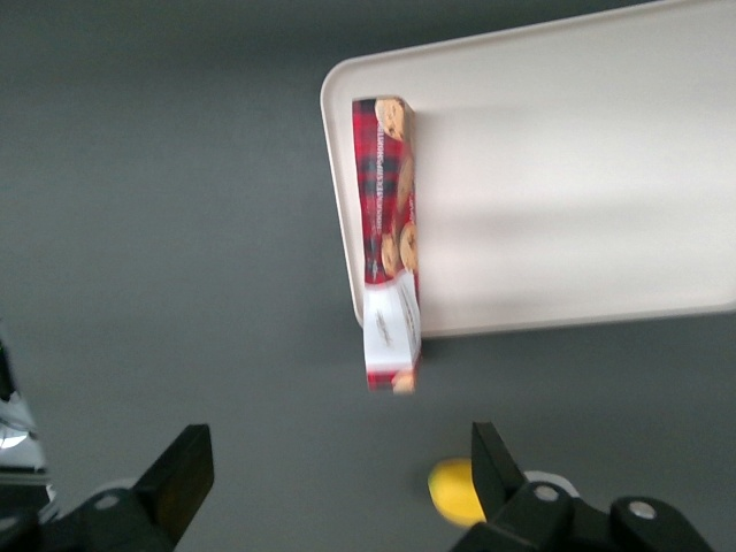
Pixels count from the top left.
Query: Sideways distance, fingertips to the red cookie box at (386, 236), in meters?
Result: 0.025 right
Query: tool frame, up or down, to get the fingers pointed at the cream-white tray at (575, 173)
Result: up
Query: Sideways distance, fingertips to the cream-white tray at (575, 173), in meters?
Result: 0.182 right
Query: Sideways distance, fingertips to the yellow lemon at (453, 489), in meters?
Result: 0.095 right
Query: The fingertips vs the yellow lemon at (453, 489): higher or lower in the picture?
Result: higher
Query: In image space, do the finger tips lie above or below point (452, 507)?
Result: above
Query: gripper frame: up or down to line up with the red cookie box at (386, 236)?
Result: up
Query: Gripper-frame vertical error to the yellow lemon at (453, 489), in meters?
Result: 0.196 down
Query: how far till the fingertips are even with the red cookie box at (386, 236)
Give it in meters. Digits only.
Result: 0.172
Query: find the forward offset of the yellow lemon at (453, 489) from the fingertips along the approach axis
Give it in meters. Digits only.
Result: 0.246
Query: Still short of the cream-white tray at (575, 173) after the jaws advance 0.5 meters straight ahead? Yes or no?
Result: no
